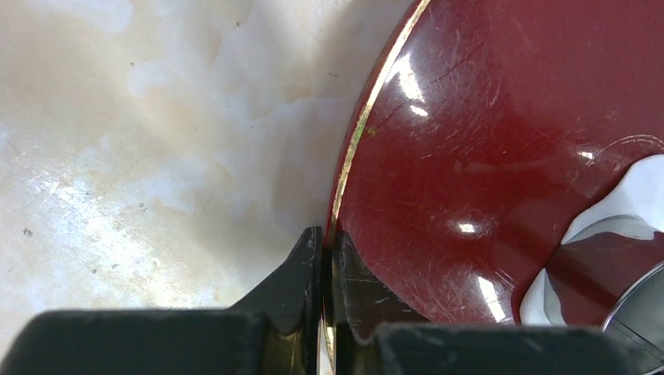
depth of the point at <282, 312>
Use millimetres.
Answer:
About 75 mm.
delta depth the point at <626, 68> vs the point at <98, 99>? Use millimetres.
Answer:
About 46 mm.
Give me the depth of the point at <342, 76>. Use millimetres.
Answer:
About 132 mm.
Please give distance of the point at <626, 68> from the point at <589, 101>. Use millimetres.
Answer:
About 19 mm.
